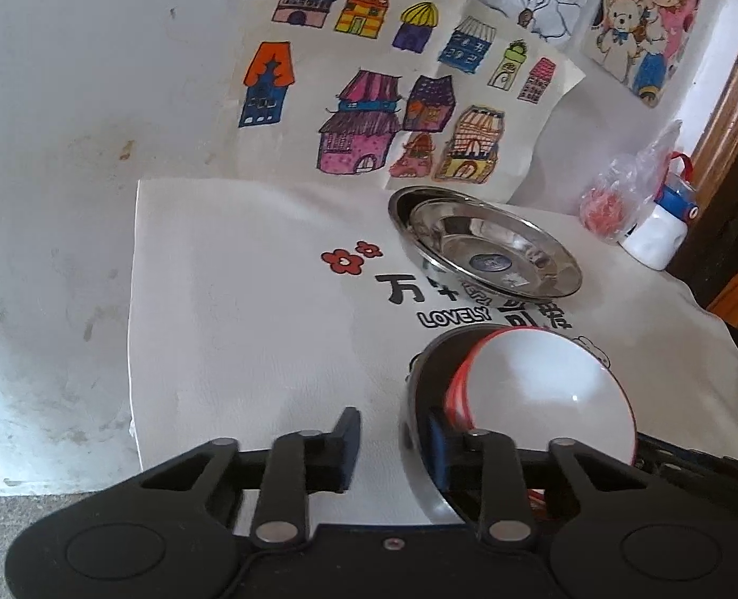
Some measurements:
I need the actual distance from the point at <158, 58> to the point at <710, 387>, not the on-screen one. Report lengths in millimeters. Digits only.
636

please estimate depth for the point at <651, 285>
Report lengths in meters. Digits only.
0.480

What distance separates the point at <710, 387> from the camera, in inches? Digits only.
12.7

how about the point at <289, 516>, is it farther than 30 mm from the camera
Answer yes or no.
yes

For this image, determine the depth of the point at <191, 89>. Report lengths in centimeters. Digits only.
27.4

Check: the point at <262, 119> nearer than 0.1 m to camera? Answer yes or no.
no

